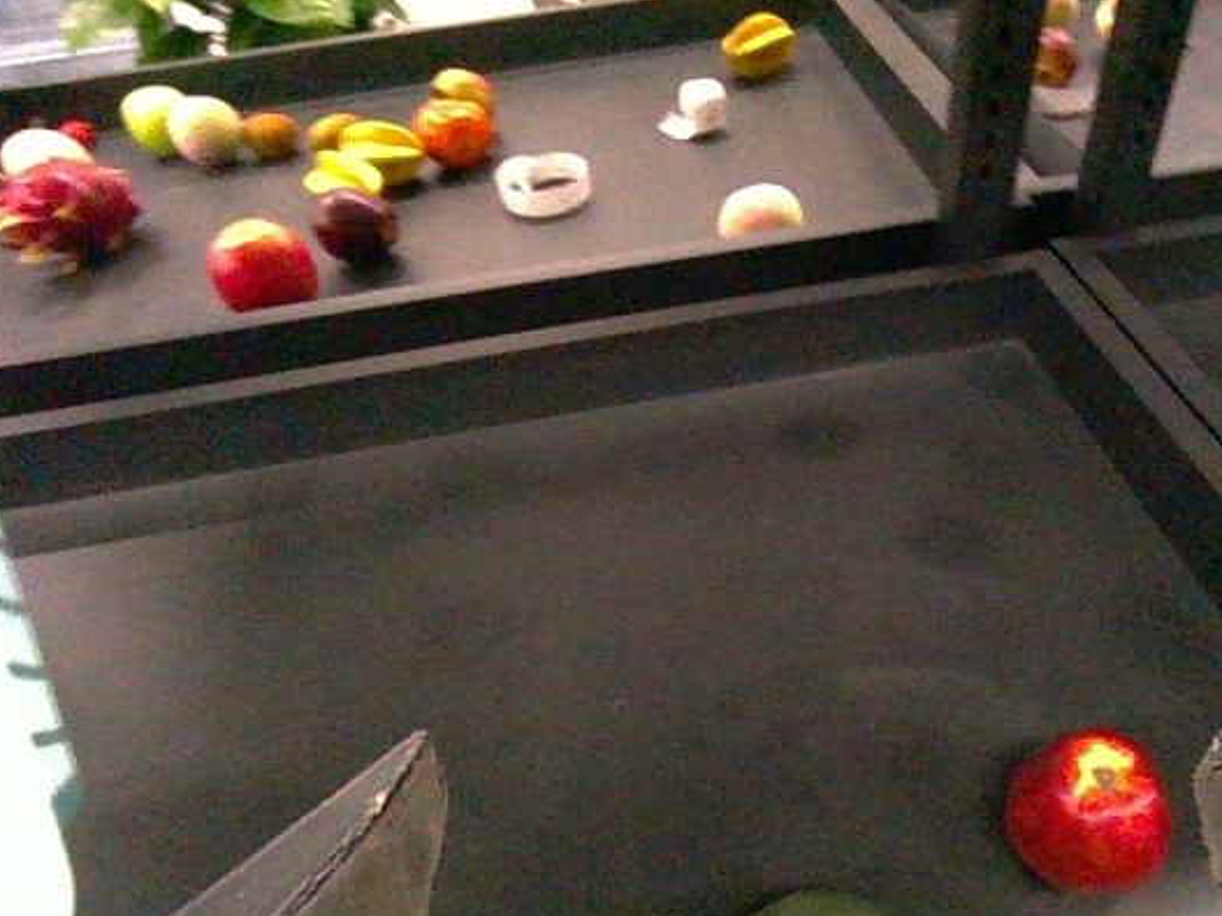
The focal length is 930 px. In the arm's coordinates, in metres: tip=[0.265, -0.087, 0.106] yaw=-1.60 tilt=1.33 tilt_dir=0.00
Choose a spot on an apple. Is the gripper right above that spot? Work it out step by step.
Apple: at (1090, 810)
Spot straight below the gripper: below the image
Offset right in the image ≈ 0.134 m
Offset up in the image ≈ 0.173 m
Image right, in the arm's axes = (cos(yaw), sin(yaw)) = (cos(-1.60), sin(-1.60)) = (-0.029, -1.000)
Image up, in the arm's axes = (-sin(yaw), cos(yaw)) = (1.000, -0.029)
Move = offset right × image right + offset up × image up = 0.134 × (-0.029, -1.000) + 0.173 × (1.000, -0.029) = (0.169, -0.139) m
Target = tip + move = (0.265, -0.087) + (0.169, -0.139) = (0.434, -0.226) m
Distance to move = √(0.169² + (-0.139)²) = 0.219 m
Lined up (within 0.02 m)? 0.219 ≥ 0.02, so no
